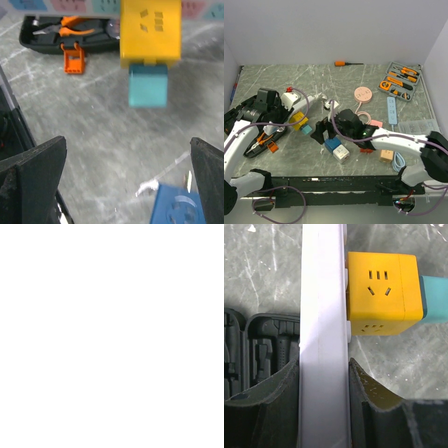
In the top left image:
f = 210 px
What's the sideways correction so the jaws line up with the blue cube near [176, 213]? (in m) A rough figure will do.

right by 0.04 m

